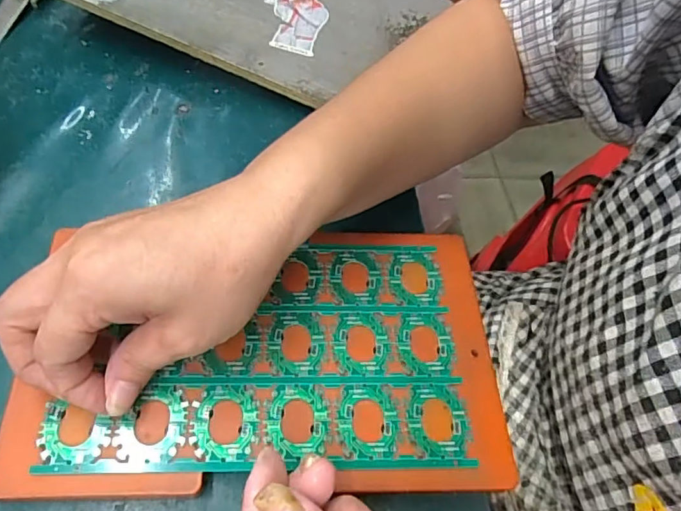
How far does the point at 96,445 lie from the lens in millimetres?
225

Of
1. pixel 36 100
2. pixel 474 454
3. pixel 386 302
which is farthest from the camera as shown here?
pixel 36 100

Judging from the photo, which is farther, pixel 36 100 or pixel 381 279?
pixel 36 100

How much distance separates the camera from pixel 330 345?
264 mm

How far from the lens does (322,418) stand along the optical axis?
0.24m

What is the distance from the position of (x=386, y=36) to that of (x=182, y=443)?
1.144 ft

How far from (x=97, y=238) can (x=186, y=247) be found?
0.04 m

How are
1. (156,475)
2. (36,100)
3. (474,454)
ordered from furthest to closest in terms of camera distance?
1. (36,100)
2. (474,454)
3. (156,475)

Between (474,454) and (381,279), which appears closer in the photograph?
(474,454)

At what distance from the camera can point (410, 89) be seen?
0.863 feet

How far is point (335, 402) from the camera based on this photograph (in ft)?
0.82

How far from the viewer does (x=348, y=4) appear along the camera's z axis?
0.43 meters

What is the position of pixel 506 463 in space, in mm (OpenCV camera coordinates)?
(77, 97, 245)

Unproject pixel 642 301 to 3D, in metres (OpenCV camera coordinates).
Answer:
(0.119, 0.018, 0.210)

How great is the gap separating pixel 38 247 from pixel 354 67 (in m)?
0.26

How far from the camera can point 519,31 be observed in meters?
0.29

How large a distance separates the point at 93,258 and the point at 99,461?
0.10 m

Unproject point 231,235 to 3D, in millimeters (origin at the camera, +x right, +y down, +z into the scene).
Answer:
(-44, -8, 198)

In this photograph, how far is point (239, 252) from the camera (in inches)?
7.81

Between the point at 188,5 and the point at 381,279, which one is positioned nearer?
the point at 381,279

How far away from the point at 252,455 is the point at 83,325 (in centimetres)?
9.7

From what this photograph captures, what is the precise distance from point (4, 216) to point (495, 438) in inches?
11.99

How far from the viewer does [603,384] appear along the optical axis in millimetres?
217
